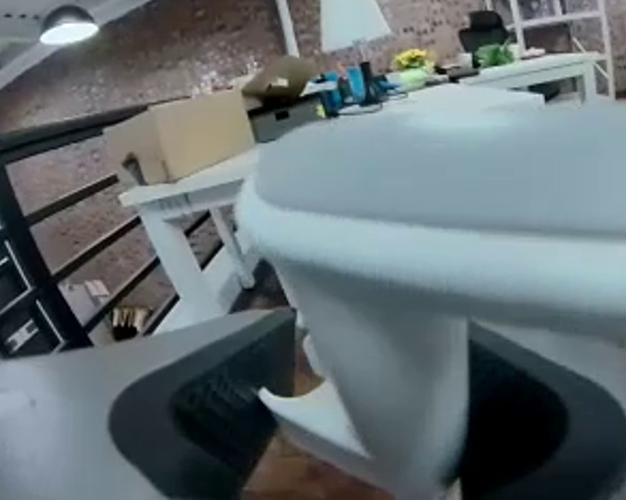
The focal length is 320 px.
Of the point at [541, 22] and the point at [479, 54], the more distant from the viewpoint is the point at [541, 22].
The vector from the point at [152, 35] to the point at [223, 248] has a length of 3.2 m.
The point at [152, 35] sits 3.1 m from the camera.
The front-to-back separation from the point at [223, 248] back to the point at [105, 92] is 1.9 m.
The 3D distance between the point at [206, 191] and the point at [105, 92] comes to 4.3 m.
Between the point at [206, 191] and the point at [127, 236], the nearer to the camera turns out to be the point at [206, 191].
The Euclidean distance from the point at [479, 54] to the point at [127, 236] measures 4.9 m.
